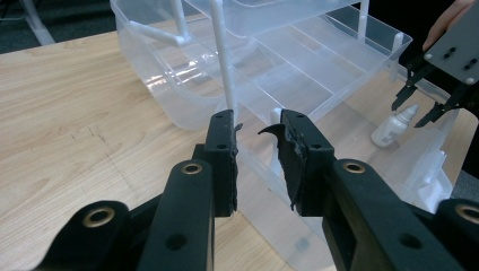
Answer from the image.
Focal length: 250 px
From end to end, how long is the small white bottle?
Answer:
8.2 cm
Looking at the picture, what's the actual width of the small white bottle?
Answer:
3.1 cm
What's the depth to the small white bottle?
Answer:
36.7 cm
